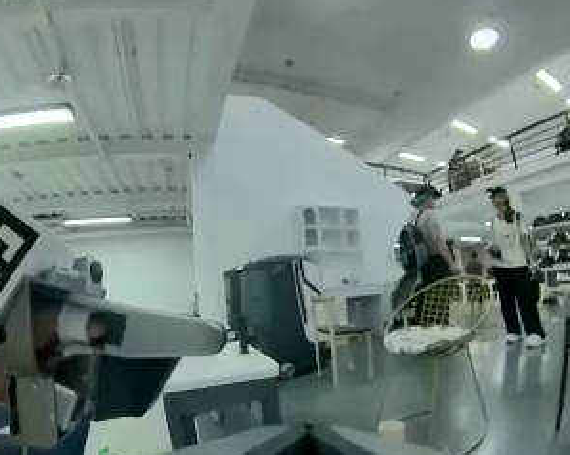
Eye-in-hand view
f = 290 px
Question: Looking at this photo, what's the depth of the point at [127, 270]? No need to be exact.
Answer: The point at [127, 270] sits about 192 inches away.

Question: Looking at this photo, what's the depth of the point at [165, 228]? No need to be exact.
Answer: The point at [165, 228] sits about 208 inches away.

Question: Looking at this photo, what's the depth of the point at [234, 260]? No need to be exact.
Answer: The point at [234, 260] sits about 133 inches away.

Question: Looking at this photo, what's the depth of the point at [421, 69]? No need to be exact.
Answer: The point at [421, 69] sits about 225 inches away.

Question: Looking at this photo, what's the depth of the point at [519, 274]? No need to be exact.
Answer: The point at [519, 274] sits about 89 inches away.

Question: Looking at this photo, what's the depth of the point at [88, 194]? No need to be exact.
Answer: The point at [88, 194] sits about 175 inches away.

